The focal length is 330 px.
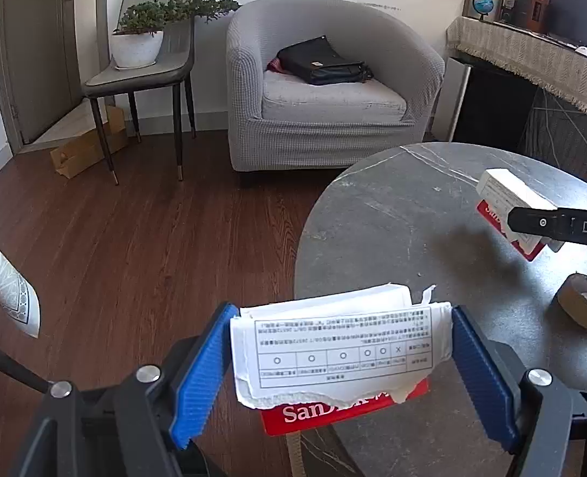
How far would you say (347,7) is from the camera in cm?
117.4

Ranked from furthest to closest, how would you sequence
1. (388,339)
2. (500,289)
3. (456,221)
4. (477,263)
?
(456,221) > (477,263) > (500,289) > (388,339)

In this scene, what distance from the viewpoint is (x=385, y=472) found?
0.122 meters

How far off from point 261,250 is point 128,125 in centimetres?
113.1

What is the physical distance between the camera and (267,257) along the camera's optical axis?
960 millimetres

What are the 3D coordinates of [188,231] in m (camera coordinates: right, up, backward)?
(-0.339, 0.020, -1.036)

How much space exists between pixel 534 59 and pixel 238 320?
135.6 cm

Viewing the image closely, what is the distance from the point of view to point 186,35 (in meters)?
1.163

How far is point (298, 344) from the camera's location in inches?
4.00

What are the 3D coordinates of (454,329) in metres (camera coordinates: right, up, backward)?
(0.054, -0.032, -0.102)

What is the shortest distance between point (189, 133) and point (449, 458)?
67.49 inches

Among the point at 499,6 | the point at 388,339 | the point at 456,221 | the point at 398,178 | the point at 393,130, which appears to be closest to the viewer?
the point at 388,339

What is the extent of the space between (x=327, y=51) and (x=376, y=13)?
270 mm

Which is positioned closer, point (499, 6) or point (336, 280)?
point (336, 280)

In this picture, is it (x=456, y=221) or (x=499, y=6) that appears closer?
(x=456, y=221)

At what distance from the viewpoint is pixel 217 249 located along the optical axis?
0.980 m

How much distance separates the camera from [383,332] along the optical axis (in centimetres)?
10.3

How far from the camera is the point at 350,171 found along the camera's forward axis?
1.036 ft

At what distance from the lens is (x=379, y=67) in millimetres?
1120

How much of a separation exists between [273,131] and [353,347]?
38.23 inches

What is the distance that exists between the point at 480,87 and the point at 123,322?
1.684 meters

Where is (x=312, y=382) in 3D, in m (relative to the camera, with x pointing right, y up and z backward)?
(0.005, -0.046, -0.099)
